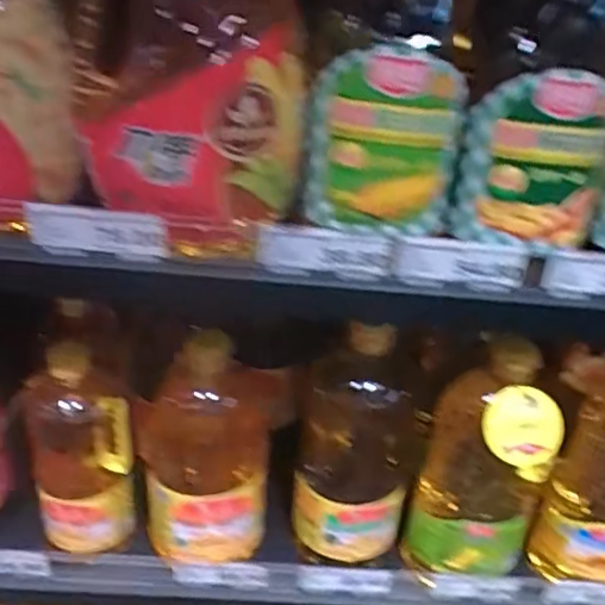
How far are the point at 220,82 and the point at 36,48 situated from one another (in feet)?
0.404

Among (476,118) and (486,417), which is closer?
(476,118)

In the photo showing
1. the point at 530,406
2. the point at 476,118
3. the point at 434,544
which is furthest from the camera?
the point at 434,544

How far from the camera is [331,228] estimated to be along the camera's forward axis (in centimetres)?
47.9

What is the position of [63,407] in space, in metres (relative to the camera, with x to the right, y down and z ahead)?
(-0.214, 0.095, 0.623)

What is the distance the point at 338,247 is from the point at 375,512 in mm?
304

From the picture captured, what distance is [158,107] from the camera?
16.94 inches

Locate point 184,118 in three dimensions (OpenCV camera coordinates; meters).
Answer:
(-0.074, -0.117, 0.438)

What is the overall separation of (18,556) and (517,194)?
571 mm

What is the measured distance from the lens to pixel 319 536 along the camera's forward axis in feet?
2.201

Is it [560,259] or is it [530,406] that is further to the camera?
[530,406]

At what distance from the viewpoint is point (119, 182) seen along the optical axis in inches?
18.44

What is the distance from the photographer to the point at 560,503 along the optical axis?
2.144ft

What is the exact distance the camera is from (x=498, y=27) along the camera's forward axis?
440 mm

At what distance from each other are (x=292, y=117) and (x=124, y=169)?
4.64 inches

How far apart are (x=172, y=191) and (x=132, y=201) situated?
0.101 ft

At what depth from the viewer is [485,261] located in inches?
18.70

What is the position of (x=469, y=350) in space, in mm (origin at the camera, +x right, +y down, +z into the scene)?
(188, 54, 739)

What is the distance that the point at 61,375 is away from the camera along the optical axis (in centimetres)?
61.1

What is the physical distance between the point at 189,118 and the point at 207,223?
7.2 centimetres

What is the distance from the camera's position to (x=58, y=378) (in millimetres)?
613

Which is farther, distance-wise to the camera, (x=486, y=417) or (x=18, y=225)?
(x=486, y=417)

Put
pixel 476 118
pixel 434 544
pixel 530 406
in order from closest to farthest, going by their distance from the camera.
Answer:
pixel 476 118, pixel 530 406, pixel 434 544
